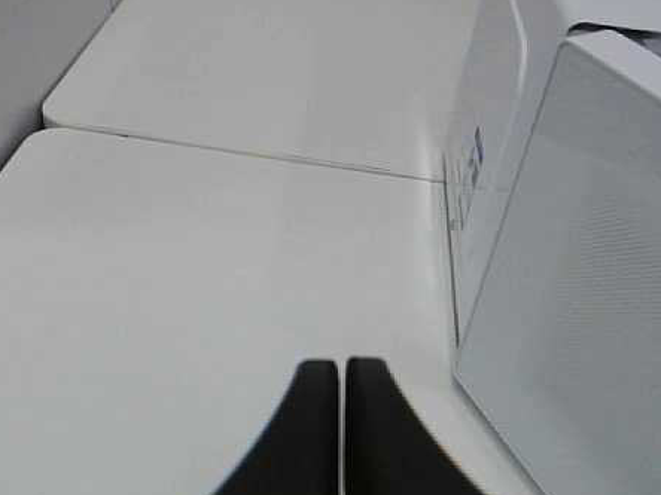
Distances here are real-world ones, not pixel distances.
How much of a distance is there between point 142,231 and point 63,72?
24.8cm

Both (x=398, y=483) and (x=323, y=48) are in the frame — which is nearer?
(x=398, y=483)

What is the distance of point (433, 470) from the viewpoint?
0.277ft

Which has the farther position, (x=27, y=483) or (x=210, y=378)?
(x=210, y=378)

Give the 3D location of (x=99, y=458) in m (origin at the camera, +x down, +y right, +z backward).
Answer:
(0.118, -0.130, -0.421)

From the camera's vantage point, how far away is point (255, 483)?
0.268 feet

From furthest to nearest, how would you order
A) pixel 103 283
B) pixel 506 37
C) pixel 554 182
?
pixel 103 283 → pixel 506 37 → pixel 554 182

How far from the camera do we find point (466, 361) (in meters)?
0.465

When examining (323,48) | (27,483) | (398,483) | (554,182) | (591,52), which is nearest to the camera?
(398,483)

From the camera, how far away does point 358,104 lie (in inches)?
29.73

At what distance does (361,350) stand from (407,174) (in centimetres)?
22.0

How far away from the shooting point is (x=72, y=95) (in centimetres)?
70.0

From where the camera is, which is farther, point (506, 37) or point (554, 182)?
point (506, 37)

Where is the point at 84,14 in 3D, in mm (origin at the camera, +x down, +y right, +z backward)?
(-238, -251, -748)

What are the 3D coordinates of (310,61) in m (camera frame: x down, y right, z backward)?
(-0.208, -0.022, -0.815)

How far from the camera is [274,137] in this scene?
693mm

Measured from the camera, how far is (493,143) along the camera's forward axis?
465 millimetres

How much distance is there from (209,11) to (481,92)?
1.522 feet

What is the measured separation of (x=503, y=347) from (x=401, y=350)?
99 millimetres

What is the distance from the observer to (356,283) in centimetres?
55.4

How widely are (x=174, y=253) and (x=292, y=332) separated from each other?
116 millimetres

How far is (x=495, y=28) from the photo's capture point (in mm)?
508

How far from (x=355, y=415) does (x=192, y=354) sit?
1.313 ft
